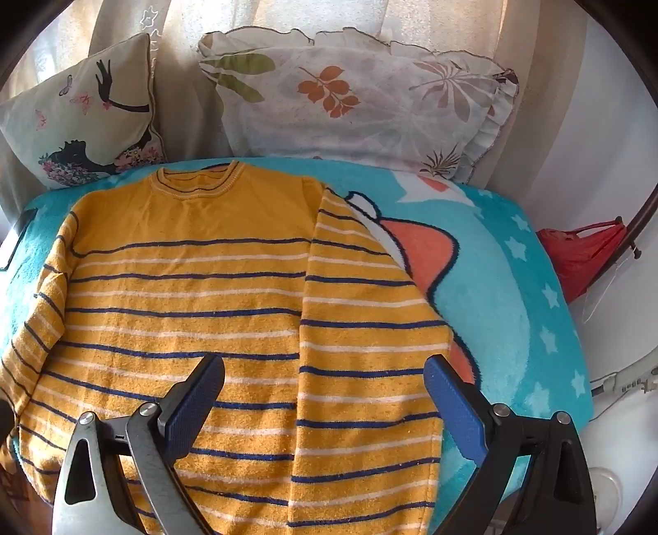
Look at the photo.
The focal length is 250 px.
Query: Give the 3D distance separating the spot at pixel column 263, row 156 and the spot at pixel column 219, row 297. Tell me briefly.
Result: It comes to 275 mm.
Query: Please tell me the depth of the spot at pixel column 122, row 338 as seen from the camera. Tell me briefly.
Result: Somewhere near 178 mm.
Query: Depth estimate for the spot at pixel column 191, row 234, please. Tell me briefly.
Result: 249 mm from the camera.
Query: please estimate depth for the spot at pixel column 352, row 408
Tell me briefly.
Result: The depth is 176 mm.
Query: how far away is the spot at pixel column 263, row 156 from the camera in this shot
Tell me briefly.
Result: Its depth is about 376 mm.
